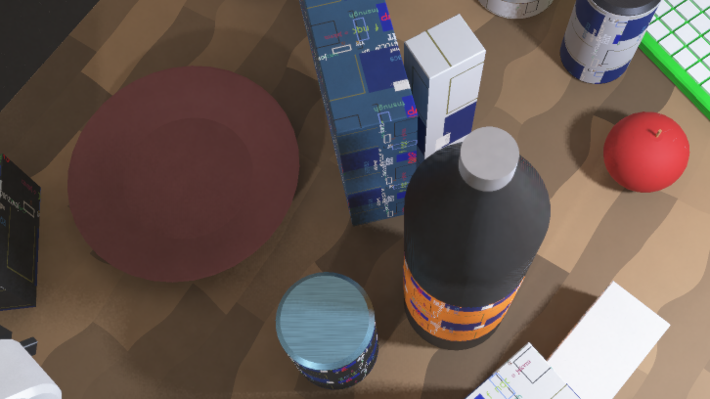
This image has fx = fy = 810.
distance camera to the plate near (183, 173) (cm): 76.0
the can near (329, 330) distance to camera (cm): 59.1
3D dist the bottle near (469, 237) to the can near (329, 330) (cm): 17.7
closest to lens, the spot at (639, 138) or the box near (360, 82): box near (360, 82)
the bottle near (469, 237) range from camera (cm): 45.5
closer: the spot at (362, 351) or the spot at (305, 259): spot at (362, 351)
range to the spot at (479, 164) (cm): 41.5
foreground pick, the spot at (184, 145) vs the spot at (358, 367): spot at (358, 367)
